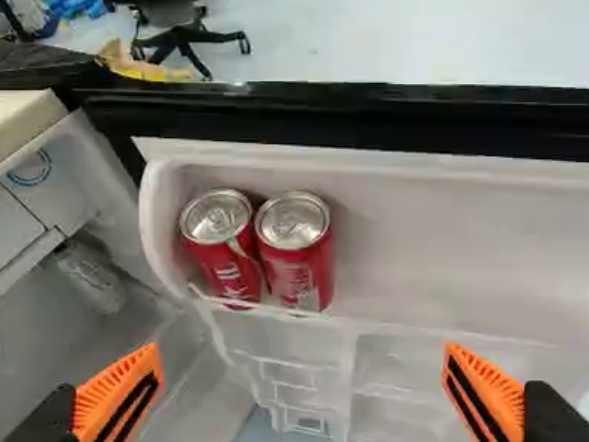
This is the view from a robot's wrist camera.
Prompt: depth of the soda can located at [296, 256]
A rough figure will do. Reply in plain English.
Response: 25 cm from the camera.

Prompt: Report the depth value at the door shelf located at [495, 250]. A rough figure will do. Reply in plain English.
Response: 27 cm.

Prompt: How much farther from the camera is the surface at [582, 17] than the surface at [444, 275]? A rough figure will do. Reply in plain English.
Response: 162 cm more distance.

